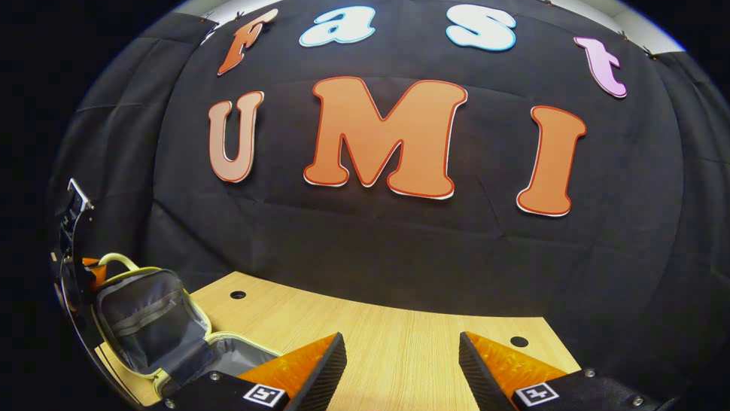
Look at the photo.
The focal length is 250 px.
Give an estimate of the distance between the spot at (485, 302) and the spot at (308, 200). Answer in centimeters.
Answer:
55.6 centimeters
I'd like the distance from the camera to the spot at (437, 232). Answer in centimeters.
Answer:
52.8 centimeters
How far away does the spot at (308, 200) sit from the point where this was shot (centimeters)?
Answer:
60.4 centimeters
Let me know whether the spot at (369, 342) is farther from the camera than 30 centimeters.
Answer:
Yes
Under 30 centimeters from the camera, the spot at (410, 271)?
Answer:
No
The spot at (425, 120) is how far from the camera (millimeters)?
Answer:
482 millimeters
